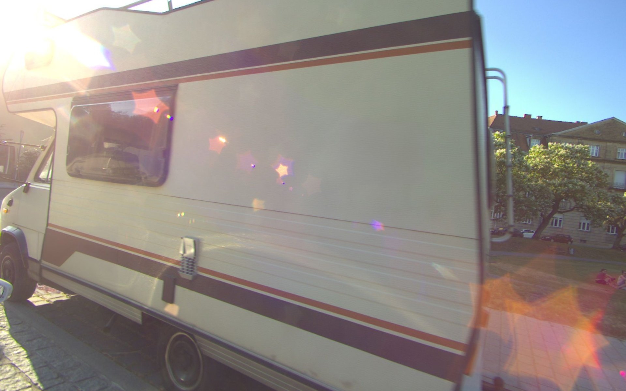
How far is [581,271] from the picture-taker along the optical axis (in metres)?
20.5

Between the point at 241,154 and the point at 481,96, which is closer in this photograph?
the point at 481,96

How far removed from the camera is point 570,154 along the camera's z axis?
32.4 meters

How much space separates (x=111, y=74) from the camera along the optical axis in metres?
2.43

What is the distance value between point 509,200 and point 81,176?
3.63 meters

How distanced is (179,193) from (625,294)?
18.6m

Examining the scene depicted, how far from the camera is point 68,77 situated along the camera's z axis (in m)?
2.79

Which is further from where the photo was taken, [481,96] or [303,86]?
[303,86]

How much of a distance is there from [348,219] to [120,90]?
203 centimetres

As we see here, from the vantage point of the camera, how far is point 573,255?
109ft

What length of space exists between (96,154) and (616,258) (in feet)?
156

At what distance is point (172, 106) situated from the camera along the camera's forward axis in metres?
2.07

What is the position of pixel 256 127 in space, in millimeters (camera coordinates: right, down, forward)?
(-319, -407, 1770)

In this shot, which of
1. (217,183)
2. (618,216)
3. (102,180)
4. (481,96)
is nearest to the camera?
(481,96)

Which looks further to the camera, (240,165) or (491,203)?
(240,165)

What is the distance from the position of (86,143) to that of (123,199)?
36.1 inches

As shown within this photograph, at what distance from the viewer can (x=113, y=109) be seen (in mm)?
2507

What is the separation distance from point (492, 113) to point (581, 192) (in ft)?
123

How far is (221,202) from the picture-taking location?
1875mm

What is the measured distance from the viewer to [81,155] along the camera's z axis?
2.87 m

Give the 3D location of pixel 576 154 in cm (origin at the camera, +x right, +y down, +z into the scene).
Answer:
(2641, -481, 3238)

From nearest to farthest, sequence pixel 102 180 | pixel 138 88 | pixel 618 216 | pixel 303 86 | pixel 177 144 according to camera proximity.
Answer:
pixel 303 86, pixel 177 144, pixel 138 88, pixel 102 180, pixel 618 216

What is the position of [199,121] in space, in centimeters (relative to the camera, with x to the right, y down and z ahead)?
(-70, -49, 198)
